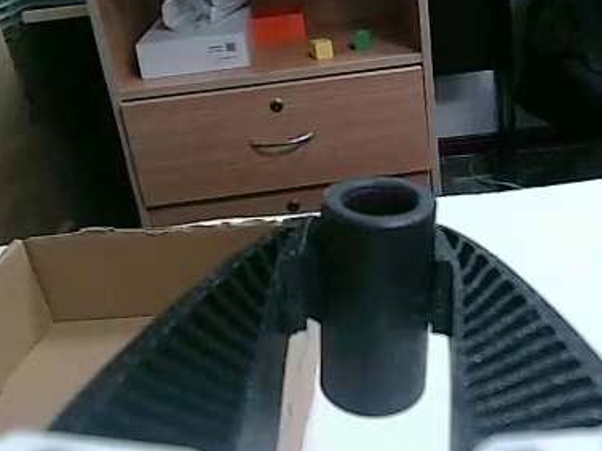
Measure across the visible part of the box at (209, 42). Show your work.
Real size: about 15.3 cm
Edge pixels: (138, 53), (249, 37)
Size in pixels = sqrt((249 - 138)^2 + (53 - 37)^2) = 112 px
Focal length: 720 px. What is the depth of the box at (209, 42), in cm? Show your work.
Distance = focal length * real size / size in pixels = 720 * 15.3 / 112 = 98.4 cm
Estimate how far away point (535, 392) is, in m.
0.091
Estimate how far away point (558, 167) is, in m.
1.510
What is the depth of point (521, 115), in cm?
157.1
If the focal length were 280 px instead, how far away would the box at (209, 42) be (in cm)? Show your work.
Distance = focal length * real size / size in pixels = 280 * 15.3 / 112 = 38.2 cm
